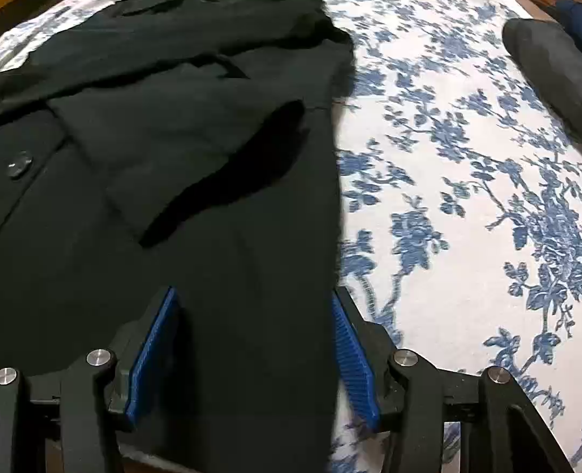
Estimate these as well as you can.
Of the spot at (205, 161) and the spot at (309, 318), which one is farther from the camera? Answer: the spot at (205, 161)
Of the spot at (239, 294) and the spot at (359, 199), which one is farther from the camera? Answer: the spot at (359, 199)
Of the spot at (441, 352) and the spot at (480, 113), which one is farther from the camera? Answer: the spot at (480, 113)
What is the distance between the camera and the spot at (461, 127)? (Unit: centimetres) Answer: 19.3 cm
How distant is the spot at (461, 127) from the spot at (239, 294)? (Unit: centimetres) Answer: 17.7 cm
